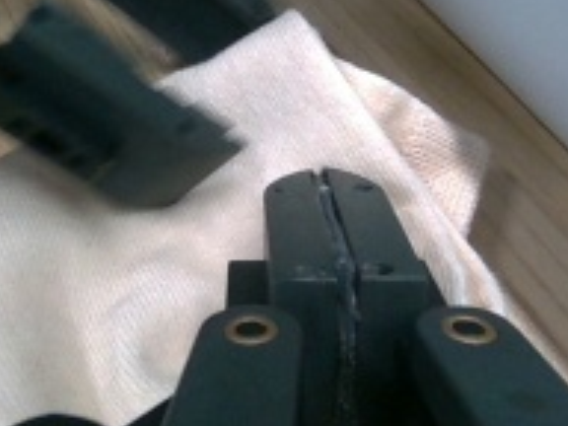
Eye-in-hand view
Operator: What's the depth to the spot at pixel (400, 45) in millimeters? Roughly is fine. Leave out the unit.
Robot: 147
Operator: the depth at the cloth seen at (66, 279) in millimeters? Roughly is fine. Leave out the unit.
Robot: 103
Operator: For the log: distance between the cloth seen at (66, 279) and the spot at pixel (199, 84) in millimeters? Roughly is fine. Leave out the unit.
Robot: 42
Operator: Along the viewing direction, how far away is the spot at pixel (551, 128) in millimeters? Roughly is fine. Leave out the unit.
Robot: 130
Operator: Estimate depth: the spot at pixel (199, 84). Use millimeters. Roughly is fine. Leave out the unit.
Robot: 117
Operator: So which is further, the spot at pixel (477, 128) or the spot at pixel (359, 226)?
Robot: spot at pixel (477, 128)
